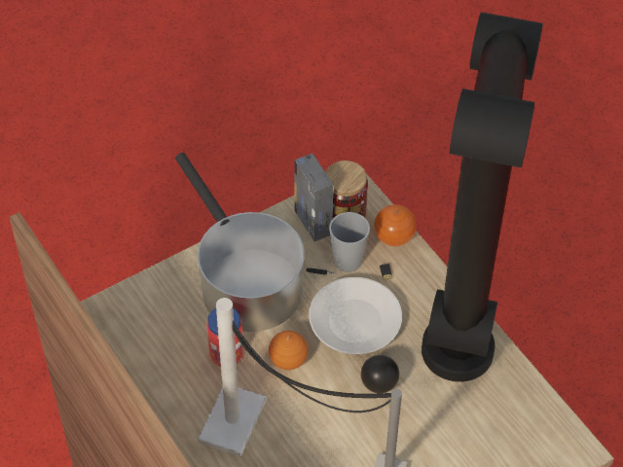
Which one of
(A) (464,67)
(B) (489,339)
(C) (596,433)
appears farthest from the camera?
(A) (464,67)

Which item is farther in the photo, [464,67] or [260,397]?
[464,67]

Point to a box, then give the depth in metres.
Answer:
(312, 197), 2.798 metres

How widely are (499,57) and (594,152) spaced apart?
6.156 ft

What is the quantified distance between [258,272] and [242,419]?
0.34 m

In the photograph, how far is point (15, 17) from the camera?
4.54m

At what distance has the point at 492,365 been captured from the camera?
2.73 metres

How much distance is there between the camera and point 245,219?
2808mm

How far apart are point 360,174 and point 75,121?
1.65m

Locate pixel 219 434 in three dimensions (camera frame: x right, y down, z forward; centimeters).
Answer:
(-16.4, 35.9, 261.7)

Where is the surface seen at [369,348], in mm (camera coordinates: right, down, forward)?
(108, 214, 2725)

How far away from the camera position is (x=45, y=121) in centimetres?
428.4

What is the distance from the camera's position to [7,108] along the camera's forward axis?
14.150 ft

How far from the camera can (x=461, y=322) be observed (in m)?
2.60

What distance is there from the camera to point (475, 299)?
253.8 cm

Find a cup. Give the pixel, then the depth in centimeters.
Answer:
(348, 240), 286.3 centimeters

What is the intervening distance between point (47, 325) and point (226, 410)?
378 millimetres

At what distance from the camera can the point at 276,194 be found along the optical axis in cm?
412.3

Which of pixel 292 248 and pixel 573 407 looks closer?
pixel 292 248
